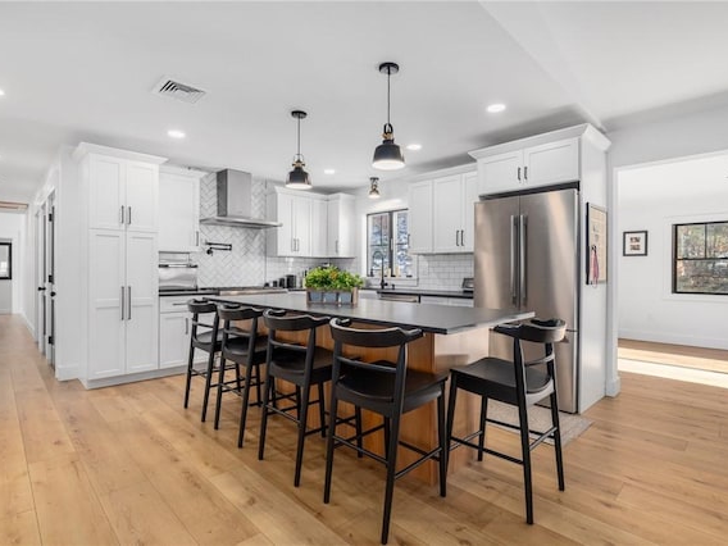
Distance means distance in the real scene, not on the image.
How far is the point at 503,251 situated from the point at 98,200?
409 centimetres

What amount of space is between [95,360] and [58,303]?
0.89m

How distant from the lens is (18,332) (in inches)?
307

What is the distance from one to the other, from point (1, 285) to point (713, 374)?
14849 mm

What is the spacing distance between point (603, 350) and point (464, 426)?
2.16 m

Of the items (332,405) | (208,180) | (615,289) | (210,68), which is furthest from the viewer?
(208,180)

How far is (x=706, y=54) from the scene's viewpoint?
2630 millimetres

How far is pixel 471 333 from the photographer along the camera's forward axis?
2557 mm

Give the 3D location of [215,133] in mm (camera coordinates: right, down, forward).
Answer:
(-1473, -1388, 4123)

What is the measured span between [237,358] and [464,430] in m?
1.68

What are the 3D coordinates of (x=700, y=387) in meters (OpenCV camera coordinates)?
(3.50, 1.19, 4.14)

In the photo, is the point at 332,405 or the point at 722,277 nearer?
the point at 332,405

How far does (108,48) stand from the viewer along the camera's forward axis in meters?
2.55

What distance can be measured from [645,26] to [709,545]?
2.75m

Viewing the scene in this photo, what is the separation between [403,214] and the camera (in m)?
6.16

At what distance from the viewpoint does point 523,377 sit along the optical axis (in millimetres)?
1966

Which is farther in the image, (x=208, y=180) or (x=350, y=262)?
(x=350, y=262)

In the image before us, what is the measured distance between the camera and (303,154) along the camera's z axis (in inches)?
189

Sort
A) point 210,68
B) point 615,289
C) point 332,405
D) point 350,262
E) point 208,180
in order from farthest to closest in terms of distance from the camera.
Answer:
1. point 350,262
2. point 208,180
3. point 615,289
4. point 210,68
5. point 332,405

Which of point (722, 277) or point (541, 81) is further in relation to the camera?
point (722, 277)

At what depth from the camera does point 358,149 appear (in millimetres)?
4586

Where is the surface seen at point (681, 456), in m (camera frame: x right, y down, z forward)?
(2.09, 1.21, 2.63)

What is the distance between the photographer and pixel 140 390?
13.8 feet
